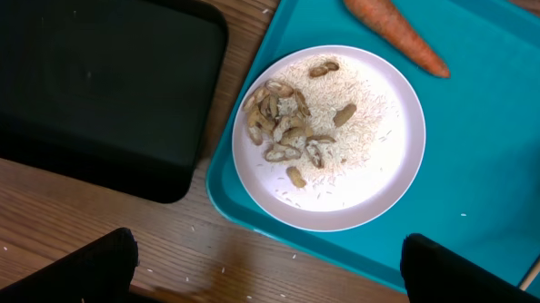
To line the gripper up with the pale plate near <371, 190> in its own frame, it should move 11 centimeters to the right and 11 centimeters down.
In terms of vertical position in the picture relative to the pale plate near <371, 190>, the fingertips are further down.
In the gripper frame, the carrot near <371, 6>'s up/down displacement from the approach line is 6 centimeters up.
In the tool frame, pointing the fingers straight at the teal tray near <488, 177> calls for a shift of 23 centimeters to the right and 10 centimeters down.
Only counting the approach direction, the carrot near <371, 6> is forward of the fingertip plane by 20 centimeters.
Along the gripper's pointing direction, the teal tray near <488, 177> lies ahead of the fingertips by 19 centimeters.
